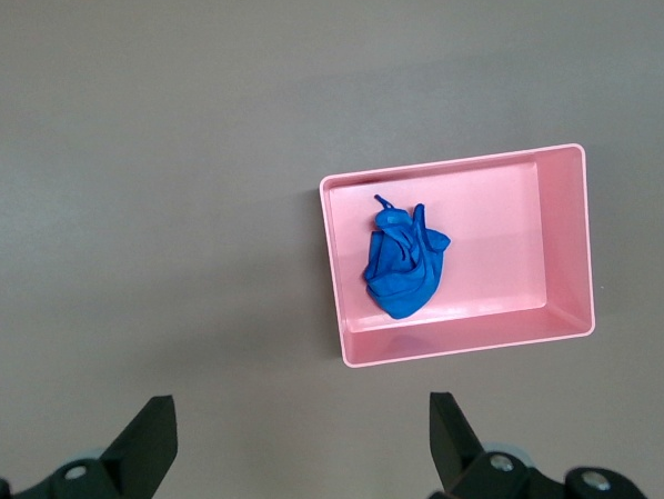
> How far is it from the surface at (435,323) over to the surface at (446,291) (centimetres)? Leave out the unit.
4.9
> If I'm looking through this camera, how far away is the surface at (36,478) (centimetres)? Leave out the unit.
66.3
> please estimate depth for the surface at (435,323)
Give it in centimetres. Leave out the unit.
62.5
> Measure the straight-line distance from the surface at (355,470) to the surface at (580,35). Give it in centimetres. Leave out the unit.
70.4
